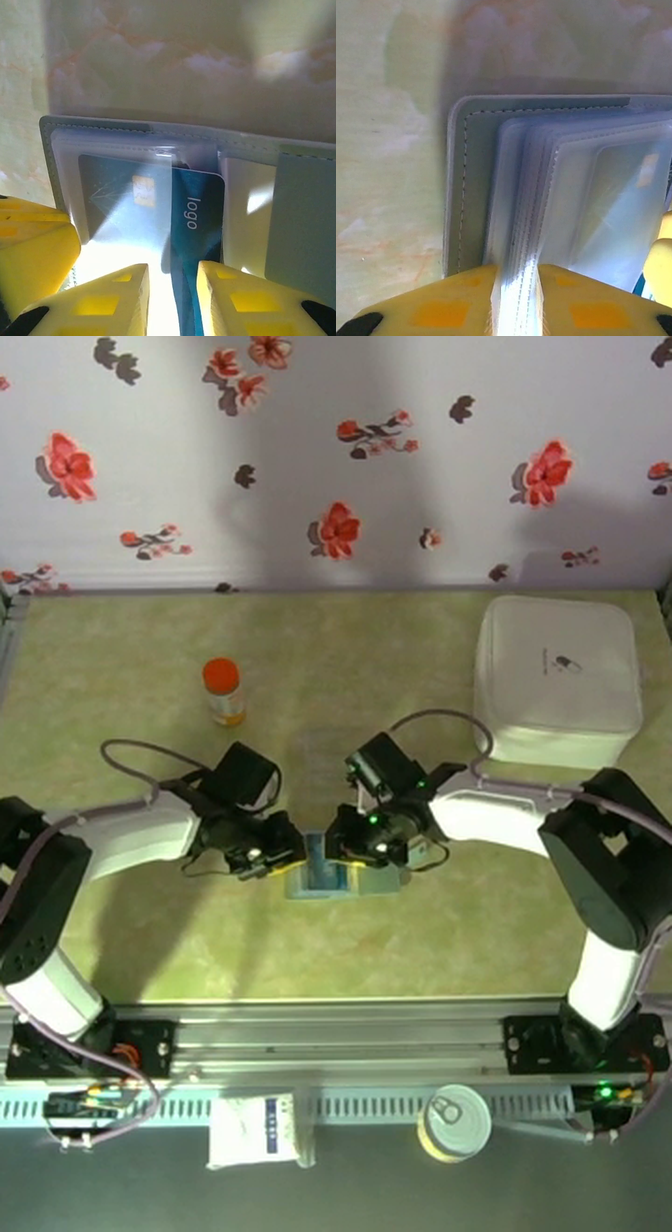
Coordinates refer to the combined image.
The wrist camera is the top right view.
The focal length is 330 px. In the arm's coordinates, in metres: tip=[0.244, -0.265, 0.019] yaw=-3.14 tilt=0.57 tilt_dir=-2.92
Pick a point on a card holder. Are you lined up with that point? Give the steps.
Card holder: pixel (466, 181)
Where the gripper would land: (517, 260)
Error right in the picture: about -0.012 m
Error up in the picture: about 0.026 m
Picture right, in the arm's axes = (cos(yaw), sin(yaw)) = (cos(-3.14), sin(-3.14)) = (-1.000, -0.002)
Picture up, in the arm's axes = (-sin(yaw), cos(yaw)) = (0.002, -1.000)
Move = error right * picture right + error up * picture up = -0.012 * (-1.000, -0.002) + 0.026 * (0.002, -1.000) = (0.012, -0.026) m
Goal = tip + move = (0.244, -0.265) + (0.012, -0.026) = (0.256, -0.291) m
Length of the move = sqrt(0.012^2 + (-0.026)^2) = 0.029 m
Lined up (within 0.02 m)? 0.029 >= 0.02, so no
